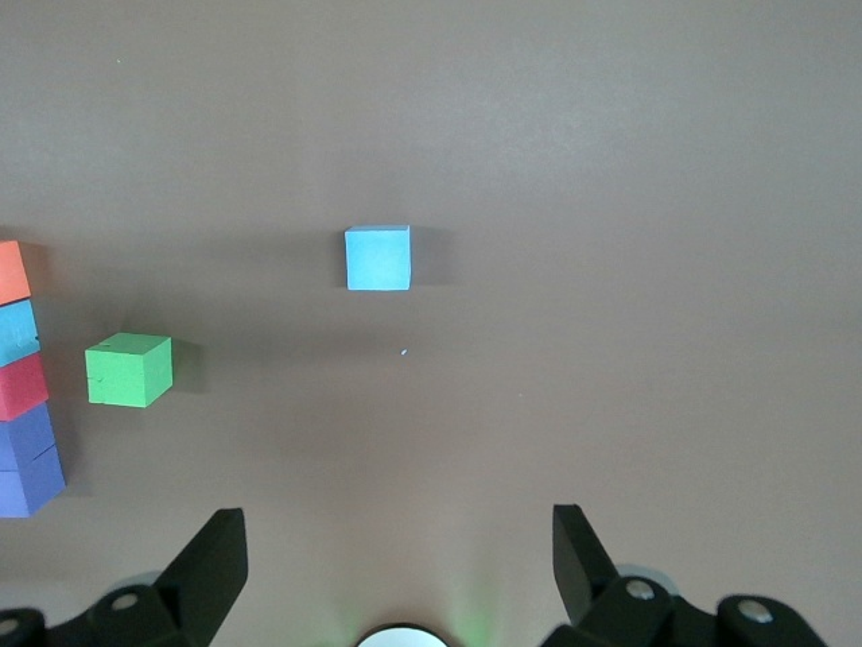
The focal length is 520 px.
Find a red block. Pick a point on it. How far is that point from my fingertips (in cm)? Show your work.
Where the fingertips would meet: pixel (399, 515), depth ~ 16.4 cm
Red block: pixel (22, 378), depth ~ 57.5 cm
Forward = object depth - fingertip depth = 57.5 - 16.4 = 41.1 cm
Right of the fingertips ~ -44.8 cm
Down from the fingertips ~ -0.1 cm
Straight-line distance = sqrt(forward**2 + right**2 + down**2) = sqrt(41.1**2 + (-44.8)**2 + (-0.1)**2) = 60.8 cm
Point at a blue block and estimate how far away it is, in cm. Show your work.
Location: (379, 248)
Edges: (377, 225), (377, 290)
Size in pixels = 290 - 225 = 65 px
Physical size ~ 6.3 cm
Distance = focal length * physical size / size in pixels = 520 * 6.3 / 65 = 50.4 cm
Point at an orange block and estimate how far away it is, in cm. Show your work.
Location: (14, 276)
Edges: (15, 241), (15, 301)
Size in pixels = 301 - 241 = 60 px
Physical size ~ 6.4 cm
Distance = focal length * physical size / size in pixels = 520 * 6.4 / 60 = 55.5 cm
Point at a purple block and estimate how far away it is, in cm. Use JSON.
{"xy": [28, 488], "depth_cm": 58.7}
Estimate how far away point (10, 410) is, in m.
0.562
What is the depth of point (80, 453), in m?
0.633
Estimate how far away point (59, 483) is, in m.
0.636
